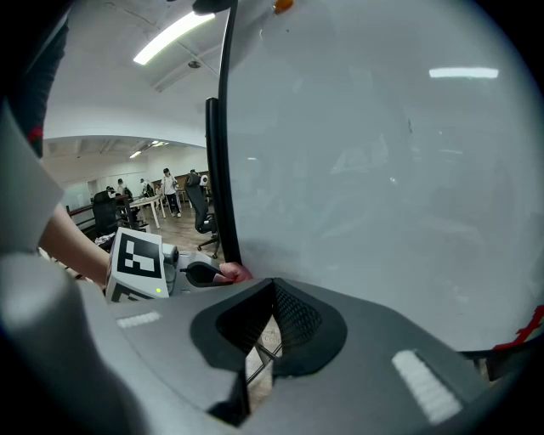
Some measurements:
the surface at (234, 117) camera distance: 20.2 cm.
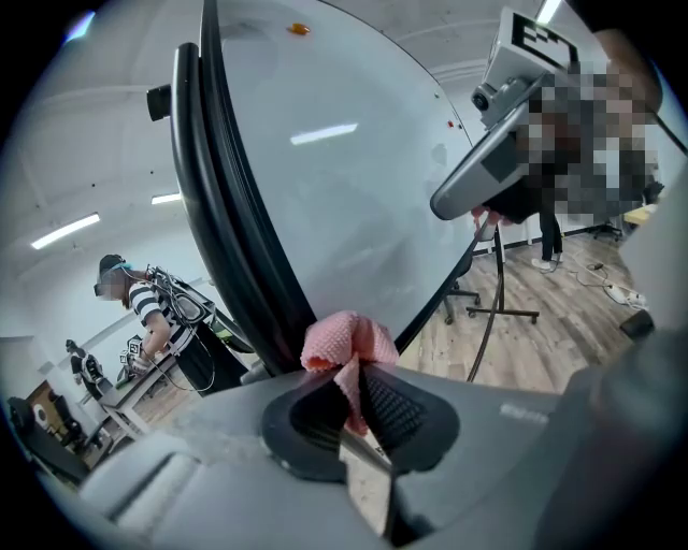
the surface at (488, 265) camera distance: 191.7 cm.
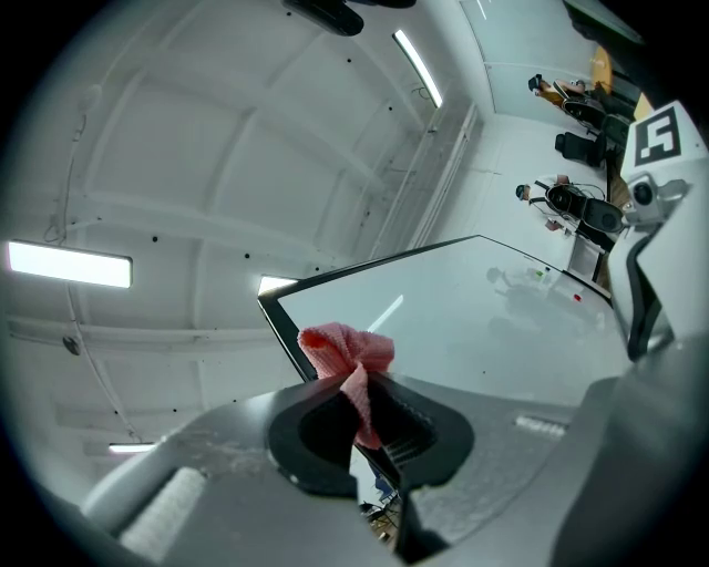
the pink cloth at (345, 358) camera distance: 10.4 cm.
